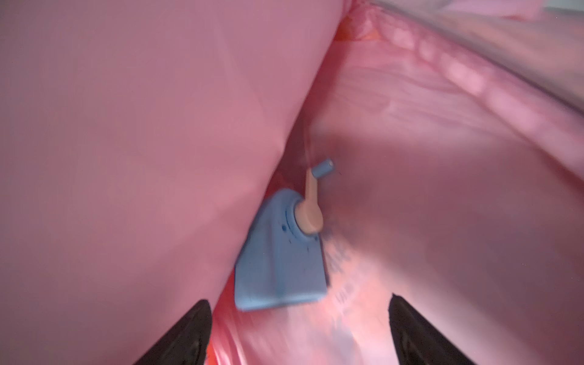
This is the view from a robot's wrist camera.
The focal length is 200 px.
### For this image, is pixel <174, 347> less than 4 cm away from the camera? Write 1 for yes and 0 for no.
0

### Tell me how far into the scene pixel <213, 300> sits, measured from the camera.
15.3 cm

### Pixel <294, 241> and pixel <431, 345>: which of them is farther from the lens?
pixel <294, 241>

### What's the length of the vector from pixel <294, 241> to pixel <431, 345>?
9.7 cm

